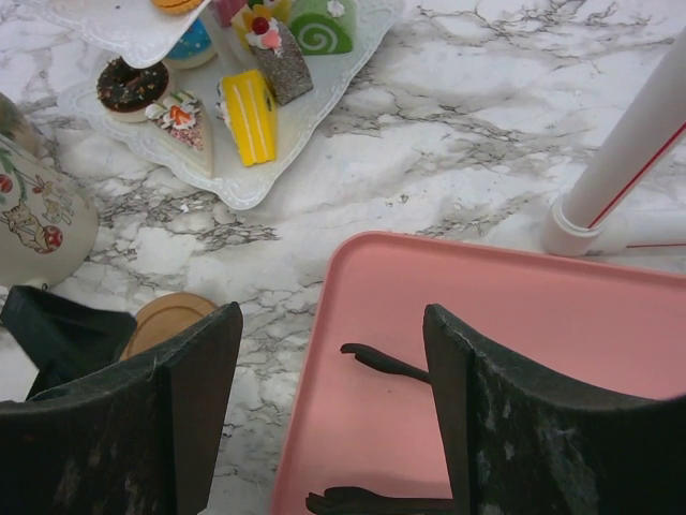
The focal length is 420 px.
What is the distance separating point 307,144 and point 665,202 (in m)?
0.277

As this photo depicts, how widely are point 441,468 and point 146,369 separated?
22.6 cm

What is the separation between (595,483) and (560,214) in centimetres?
23.6

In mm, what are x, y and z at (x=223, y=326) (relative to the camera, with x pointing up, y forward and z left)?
(-20, 127, 37)

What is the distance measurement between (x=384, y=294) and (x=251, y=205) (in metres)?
0.120

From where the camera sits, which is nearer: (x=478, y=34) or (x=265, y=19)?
(x=265, y=19)

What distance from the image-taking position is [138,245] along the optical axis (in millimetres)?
352

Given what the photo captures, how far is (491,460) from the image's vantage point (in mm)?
81

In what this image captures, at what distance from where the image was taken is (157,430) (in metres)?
0.084

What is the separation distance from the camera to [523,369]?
0.273 ft

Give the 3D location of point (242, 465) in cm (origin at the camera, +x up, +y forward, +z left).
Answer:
(-13.7, 27.9, 6.9)

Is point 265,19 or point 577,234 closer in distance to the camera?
point 577,234

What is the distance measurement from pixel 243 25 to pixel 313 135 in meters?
0.111

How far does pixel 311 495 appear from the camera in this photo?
247 millimetres

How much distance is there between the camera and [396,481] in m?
0.260

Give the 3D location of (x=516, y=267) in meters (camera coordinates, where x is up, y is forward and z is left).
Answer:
(-0.005, 0.294, -0.119)

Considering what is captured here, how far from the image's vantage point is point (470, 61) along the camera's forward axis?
0.367 meters

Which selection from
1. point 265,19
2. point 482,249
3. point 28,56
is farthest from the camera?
point 28,56

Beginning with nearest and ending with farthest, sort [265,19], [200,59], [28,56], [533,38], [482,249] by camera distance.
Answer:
[482,249] < [265,19] < [533,38] < [200,59] < [28,56]

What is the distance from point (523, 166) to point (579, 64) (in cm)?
11.2

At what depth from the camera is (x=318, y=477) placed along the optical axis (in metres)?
0.267

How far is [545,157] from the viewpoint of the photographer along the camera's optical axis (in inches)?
12.78
